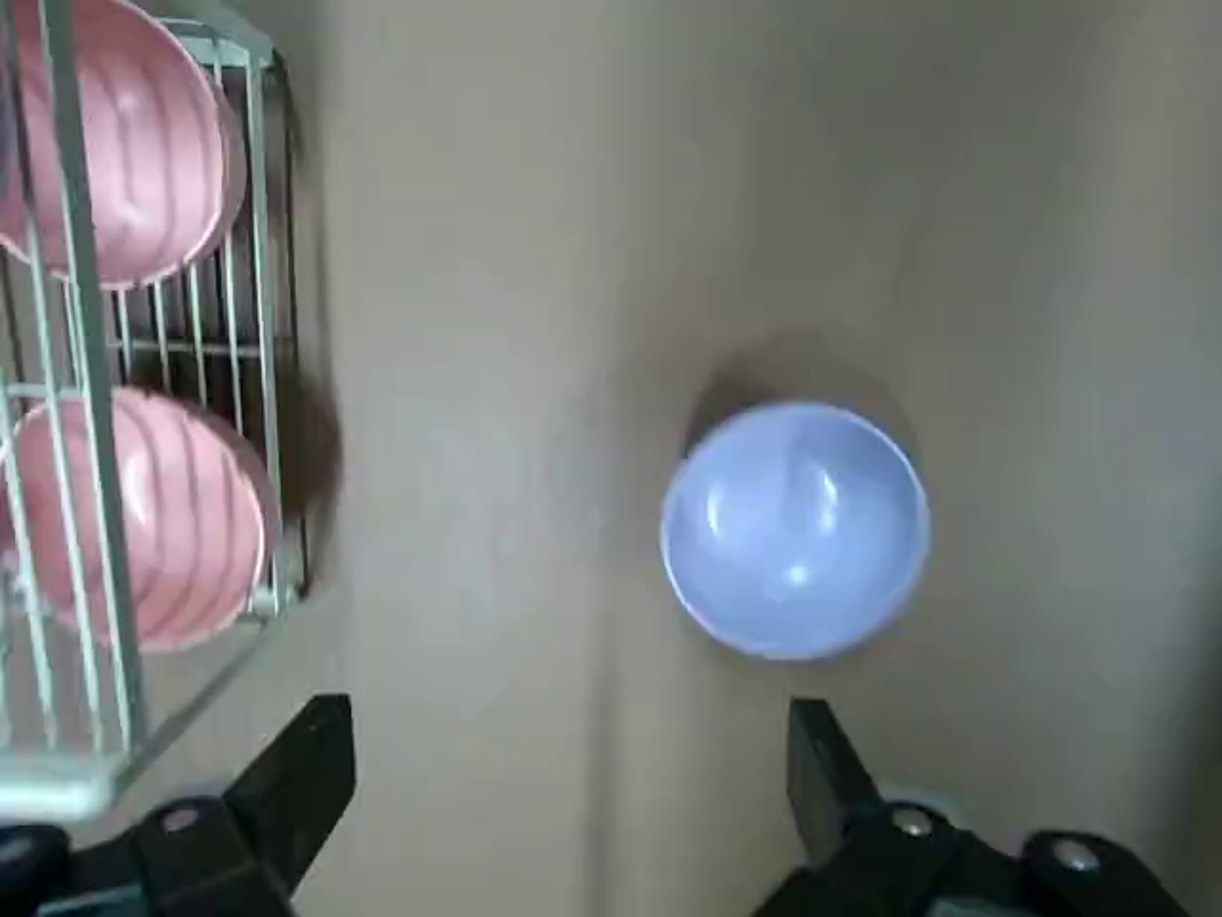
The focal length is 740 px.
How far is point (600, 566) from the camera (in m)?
0.443
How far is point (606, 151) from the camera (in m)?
0.387
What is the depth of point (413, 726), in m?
0.472
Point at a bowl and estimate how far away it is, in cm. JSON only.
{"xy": [795, 511], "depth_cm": 41.8}
